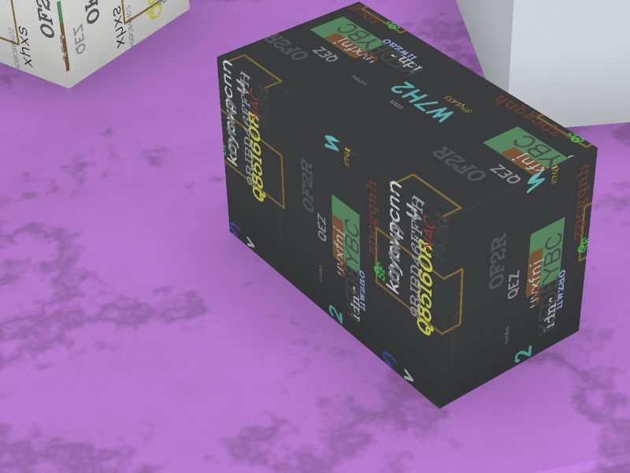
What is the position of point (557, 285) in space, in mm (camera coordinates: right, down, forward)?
(81, 17, 516)

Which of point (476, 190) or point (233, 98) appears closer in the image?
point (476, 190)

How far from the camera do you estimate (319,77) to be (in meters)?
0.528

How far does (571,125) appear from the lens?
642 mm

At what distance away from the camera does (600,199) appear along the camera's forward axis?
1.971 ft

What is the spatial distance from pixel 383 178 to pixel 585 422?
0.106m

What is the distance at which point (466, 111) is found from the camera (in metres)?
0.509

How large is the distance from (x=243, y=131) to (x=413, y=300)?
0.097m

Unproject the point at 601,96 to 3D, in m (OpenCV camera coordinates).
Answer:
(0.119, -0.058, 0.635)

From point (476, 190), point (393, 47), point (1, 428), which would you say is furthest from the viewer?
point (393, 47)

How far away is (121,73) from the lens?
68.6 centimetres

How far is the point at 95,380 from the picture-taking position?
1.723ft

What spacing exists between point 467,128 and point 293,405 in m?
0.109

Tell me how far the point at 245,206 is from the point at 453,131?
0.103 m

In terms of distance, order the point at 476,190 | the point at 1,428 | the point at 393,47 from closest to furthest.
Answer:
the point at 476,190, the point at 1,428, the point at 393,47

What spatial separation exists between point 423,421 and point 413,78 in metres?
0.117

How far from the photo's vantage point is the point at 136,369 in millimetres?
529

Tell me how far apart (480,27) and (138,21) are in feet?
0.511

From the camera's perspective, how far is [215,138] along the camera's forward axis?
25.29 inches

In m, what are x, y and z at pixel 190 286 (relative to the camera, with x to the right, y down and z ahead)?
(-0.046, 0.018, 0.564)

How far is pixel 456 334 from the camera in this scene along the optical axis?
0.494m

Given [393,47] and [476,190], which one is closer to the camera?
[476,190]

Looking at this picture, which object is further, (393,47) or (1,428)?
(393,47)
